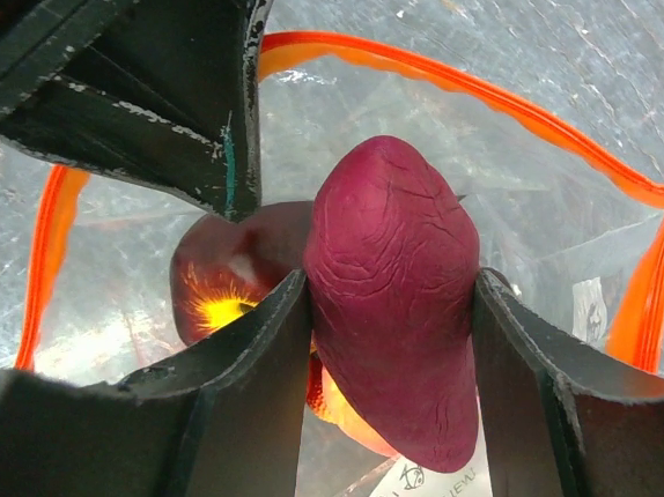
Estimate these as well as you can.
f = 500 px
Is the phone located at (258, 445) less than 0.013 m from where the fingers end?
no phone in this image

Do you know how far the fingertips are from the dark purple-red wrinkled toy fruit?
roughly 0.027 m

